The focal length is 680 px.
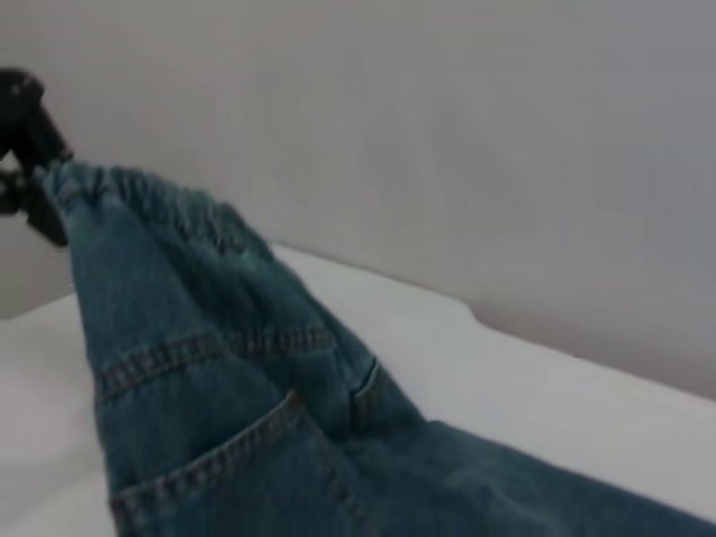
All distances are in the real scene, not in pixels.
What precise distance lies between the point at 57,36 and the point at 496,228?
774 mm

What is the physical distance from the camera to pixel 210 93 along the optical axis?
704 millimetres

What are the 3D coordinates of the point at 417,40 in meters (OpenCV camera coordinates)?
(0.035, -0.155, 0.461)

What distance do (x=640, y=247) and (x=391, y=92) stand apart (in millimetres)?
213

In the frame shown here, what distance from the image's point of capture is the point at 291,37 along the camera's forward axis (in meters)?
0.566

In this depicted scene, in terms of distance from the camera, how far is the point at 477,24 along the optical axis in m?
0.419

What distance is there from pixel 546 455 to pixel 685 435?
0.071 m

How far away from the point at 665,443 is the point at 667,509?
51mm

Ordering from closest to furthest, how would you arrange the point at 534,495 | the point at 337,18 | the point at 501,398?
1. the point at 534,495
2. the point at 501,398
3. the point at 337,18

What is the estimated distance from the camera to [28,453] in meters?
0.439

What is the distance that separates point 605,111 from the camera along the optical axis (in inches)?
14.83

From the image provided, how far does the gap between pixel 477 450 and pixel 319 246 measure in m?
0.352

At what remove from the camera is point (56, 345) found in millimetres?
592

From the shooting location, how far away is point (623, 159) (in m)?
0.380

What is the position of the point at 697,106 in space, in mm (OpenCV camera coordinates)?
(164, -81, 338)

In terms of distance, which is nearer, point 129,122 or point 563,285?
point 563,285

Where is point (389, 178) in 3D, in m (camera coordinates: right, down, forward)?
(0.019, -0.074, 0.543)

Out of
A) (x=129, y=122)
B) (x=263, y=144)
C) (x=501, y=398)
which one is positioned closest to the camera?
(x=501, y=398)

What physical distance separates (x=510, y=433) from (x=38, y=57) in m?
0.973

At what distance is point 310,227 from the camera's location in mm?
668

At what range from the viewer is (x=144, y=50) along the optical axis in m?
0.778

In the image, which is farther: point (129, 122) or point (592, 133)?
point (129, 122)

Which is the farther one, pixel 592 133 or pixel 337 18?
pixel 337 18
